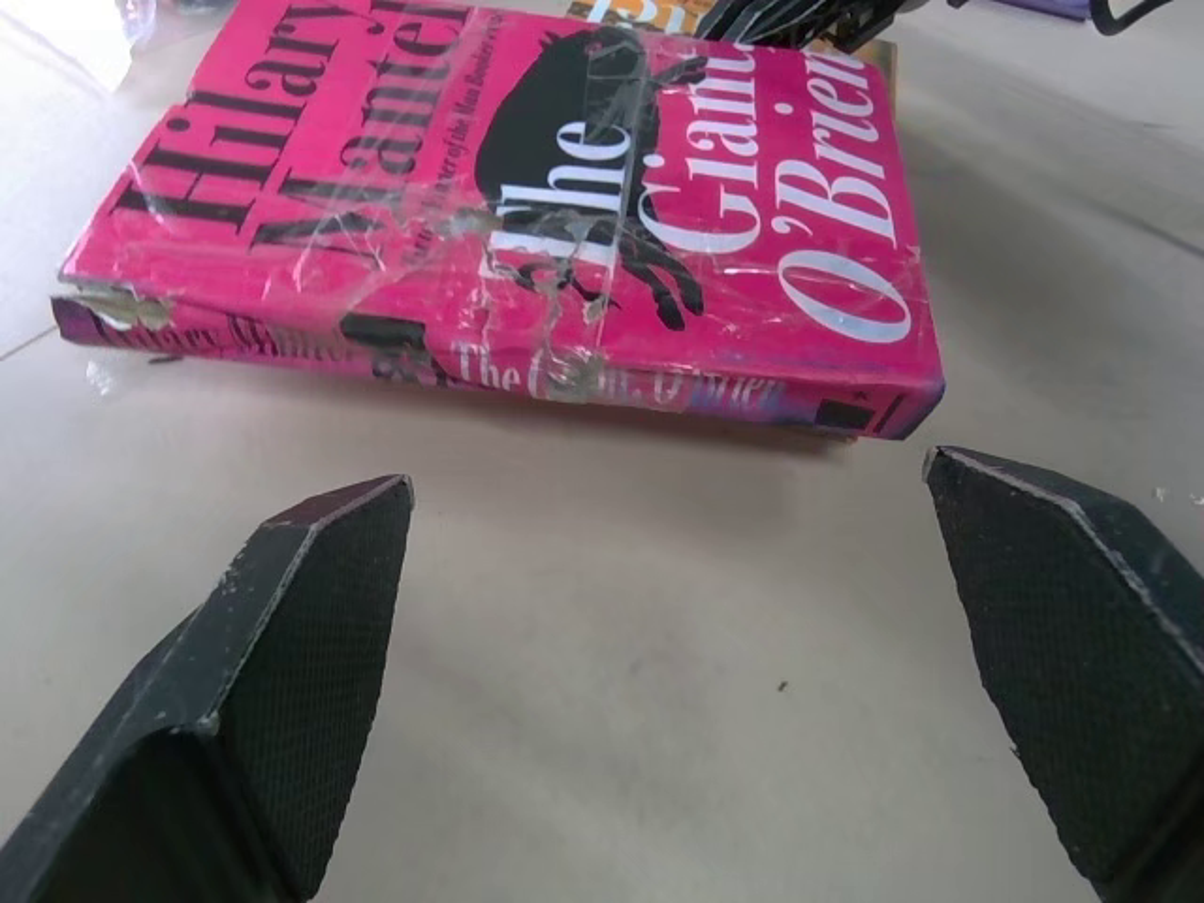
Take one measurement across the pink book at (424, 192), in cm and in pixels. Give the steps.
Real span ≈ 20.9 cm
Opposite edges: (135, 157), (918, 253)
Apparent span = √((918 − 135)² + (253 − 157)²) = 789 px
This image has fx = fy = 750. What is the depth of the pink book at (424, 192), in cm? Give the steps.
Distance = focal length × real span ÷ apparent span = 750 × 20.9 ÷ 789 = 19.9 cm
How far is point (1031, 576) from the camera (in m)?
0.08
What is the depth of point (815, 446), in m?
0.21
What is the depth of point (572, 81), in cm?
22.7
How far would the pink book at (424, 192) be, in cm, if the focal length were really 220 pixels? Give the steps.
Distance = focal length × real span ÷ apparent span = 220 × 20.9 ÷ 789 = 5.8 cm
